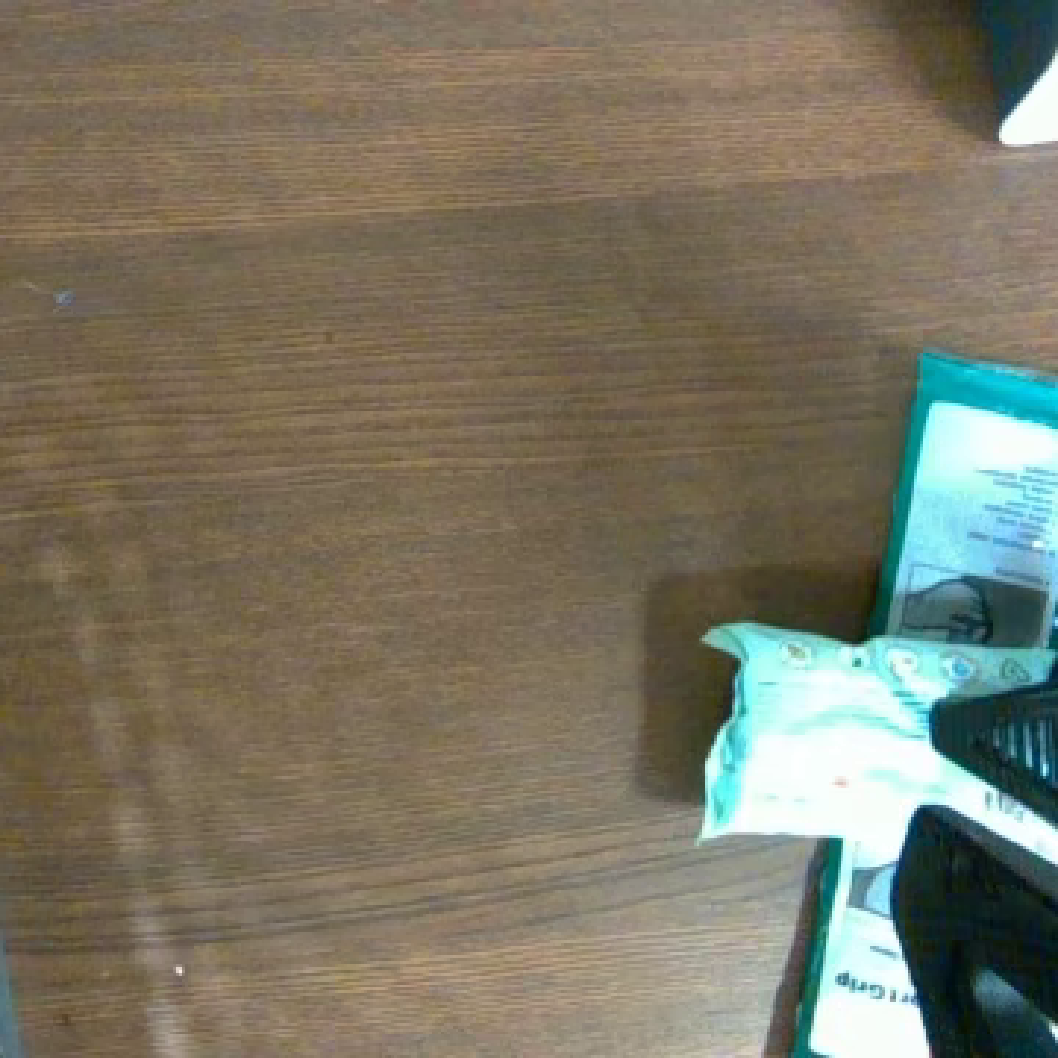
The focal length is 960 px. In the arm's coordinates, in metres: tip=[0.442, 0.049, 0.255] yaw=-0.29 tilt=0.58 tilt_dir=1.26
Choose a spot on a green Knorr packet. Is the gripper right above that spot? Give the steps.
Green Knorr packet: pixel (1027, 568)
Spot straight below the gripper: (418, 709)
Gap right in the image ≈ 0.227 m
Gap up in the image ≈ 0.054 m
Image right, in the arm's axes = (cos(yaw), sin(yaw)) = (cos(-0.29), sin(-0.29)) = (0.958, -0.286)
Image up, in the arm's axes = (-sin(yaw), cos(yaw)) = (0.286, 0.958)
Move = gap right × image right + gap up × image up = 0.227 × (0.958, -0.286) + 0.054 × (0.286, 0.958) = (0.233, -0.013) m
New position = tip + move = (0.442, 0.049) + (0.233, -0.013) = (0.675, 0.036) m
Length of the move = √(0.233² + (-0.013)²) = 0.233 m
Lined up (within 0.02 m)? 0.233 ≥ 0.02, so no
